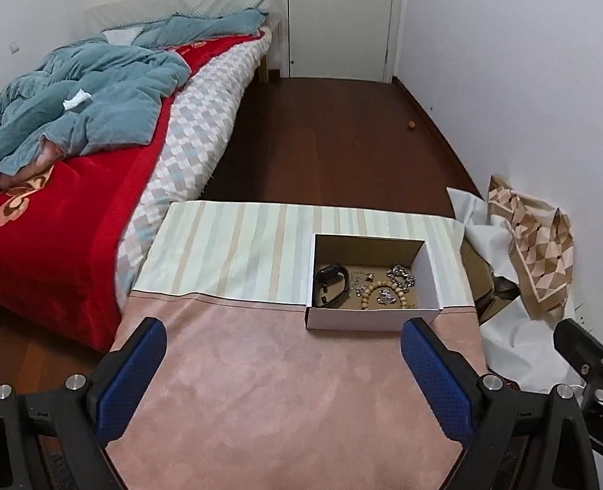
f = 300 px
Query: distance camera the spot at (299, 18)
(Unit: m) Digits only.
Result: 1.750
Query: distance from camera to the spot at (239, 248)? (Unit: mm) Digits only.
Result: 498
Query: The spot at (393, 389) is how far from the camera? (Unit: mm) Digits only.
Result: 357
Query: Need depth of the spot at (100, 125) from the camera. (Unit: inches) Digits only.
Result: 22.9
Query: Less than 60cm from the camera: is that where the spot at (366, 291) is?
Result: yes
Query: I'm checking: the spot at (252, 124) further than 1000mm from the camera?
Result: yes
